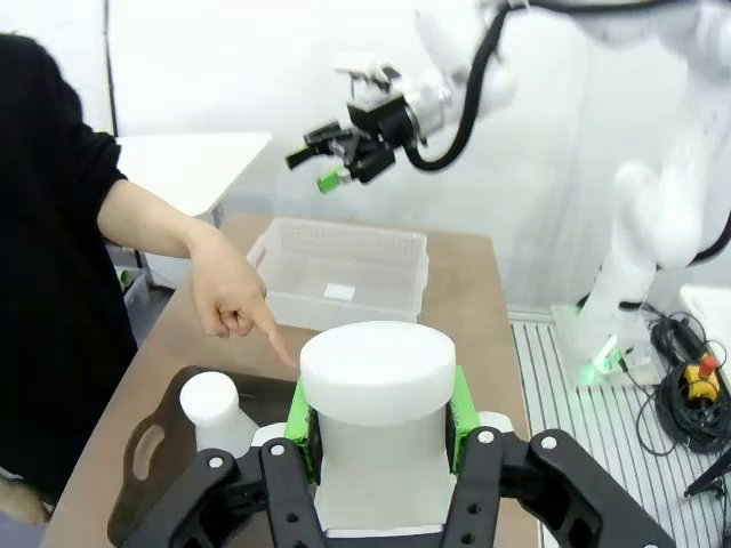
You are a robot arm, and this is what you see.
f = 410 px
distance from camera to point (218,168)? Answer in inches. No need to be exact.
44 in from the camera.
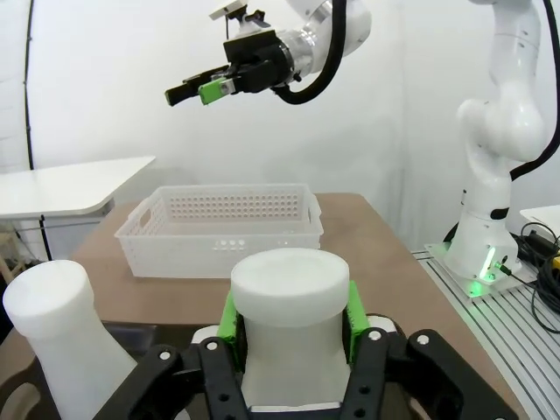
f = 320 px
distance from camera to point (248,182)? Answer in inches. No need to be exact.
56 in from the camera.
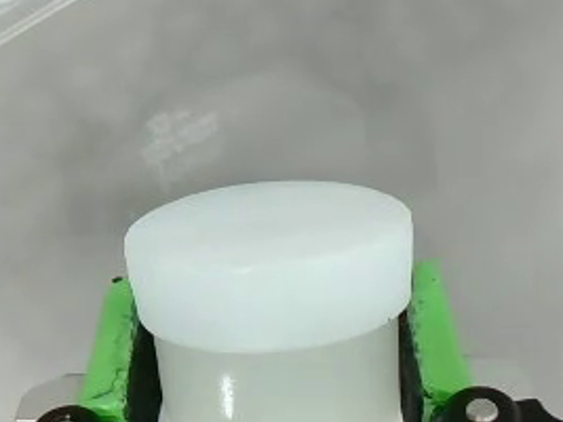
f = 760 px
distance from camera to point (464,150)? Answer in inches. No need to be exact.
7 in from the camera.
